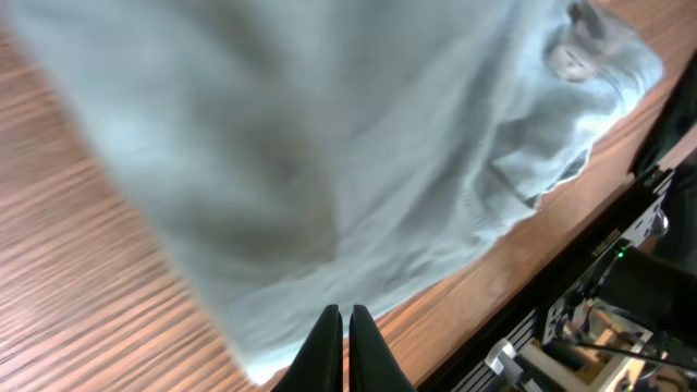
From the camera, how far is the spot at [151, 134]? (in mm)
Close to 97 mm.
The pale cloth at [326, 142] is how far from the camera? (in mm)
Looks like 129 mm.
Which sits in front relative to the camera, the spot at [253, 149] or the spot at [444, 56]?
It looks like the spot at [253, 149] is nearer.
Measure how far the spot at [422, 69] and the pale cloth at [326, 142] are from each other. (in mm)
Looks like 48 mm.
